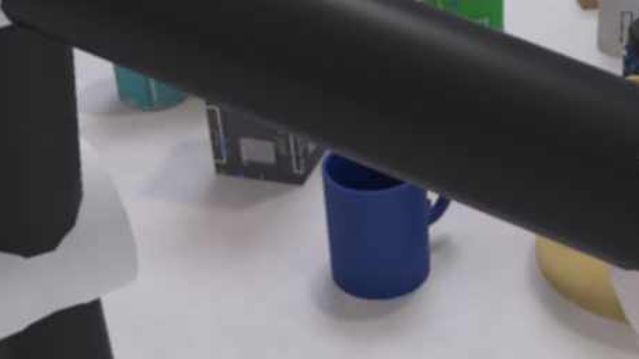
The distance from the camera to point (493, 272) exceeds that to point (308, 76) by 42.8 centimetres.
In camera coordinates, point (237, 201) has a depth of 99.4 centimetres.
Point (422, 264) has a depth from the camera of 88.0 centimetres.
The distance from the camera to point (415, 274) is 87.7 centimetres.
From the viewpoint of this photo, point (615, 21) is 111.8 centimetres away.
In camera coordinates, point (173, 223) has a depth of 97.6 centimetres.
